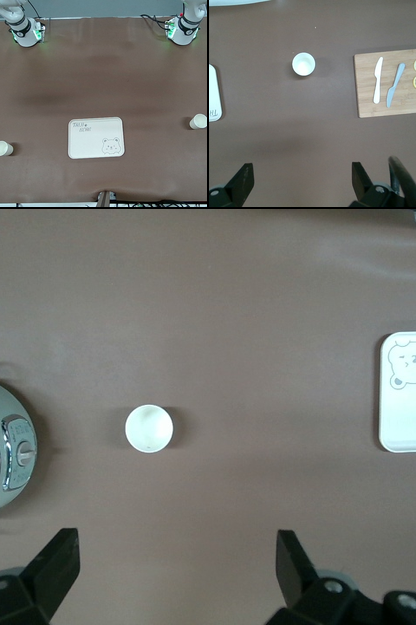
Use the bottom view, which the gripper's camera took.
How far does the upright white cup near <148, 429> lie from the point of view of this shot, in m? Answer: 0.546 meters
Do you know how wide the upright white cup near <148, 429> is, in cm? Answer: 7.7 centimeters
